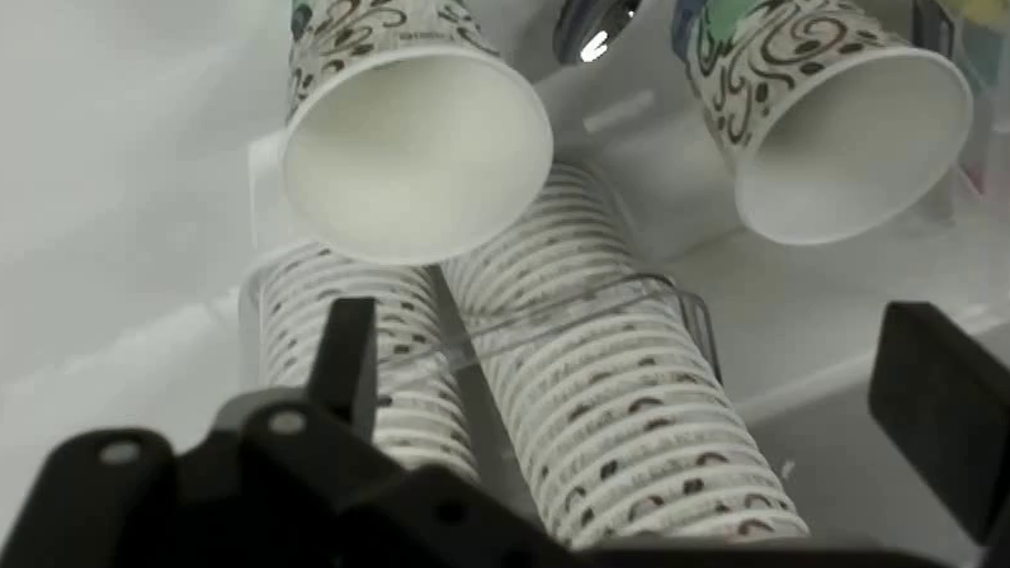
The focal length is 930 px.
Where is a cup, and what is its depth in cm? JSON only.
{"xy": [838, 107], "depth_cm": 34.6}
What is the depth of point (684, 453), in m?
0.342
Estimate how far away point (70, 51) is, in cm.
36.6
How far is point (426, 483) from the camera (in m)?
0.095
